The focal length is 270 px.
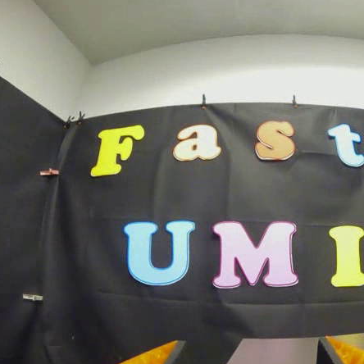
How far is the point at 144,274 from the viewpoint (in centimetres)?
109.0

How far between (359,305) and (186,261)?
0.766m

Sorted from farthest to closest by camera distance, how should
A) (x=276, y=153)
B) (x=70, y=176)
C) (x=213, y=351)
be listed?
1. (x=70, y=176)
2. (x=276, y=153)
3. (x=213, y=351)

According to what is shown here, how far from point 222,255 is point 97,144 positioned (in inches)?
39.37

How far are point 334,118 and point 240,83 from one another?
65.5 centimetres

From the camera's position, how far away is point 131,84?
6.400 feet

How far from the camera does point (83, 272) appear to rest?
1.157 m

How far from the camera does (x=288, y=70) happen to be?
158.9cm

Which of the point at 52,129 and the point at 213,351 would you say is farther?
the point at 52,129

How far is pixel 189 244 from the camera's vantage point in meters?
1.106

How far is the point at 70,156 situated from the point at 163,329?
3.867 feet

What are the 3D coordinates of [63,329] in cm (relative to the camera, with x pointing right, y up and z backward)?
(-65.0, -75.8, -105.0)

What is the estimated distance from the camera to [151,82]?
1.889 meters

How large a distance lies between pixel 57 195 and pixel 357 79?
200.0 cm

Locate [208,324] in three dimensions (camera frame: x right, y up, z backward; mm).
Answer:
(79, -647, -934)

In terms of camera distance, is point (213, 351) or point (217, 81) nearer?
point (213, 351)

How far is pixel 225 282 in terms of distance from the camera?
997mm

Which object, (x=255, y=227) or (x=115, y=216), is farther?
(x=115, y=216)

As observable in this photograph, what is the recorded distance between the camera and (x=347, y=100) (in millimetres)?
1342

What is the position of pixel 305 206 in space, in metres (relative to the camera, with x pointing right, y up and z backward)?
(0.530, -0.109, -1.071)

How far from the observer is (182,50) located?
203.9 centimetres

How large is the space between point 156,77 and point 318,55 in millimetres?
1195

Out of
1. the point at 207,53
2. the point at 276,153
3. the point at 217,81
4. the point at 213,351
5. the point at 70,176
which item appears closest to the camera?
the point at 213,351
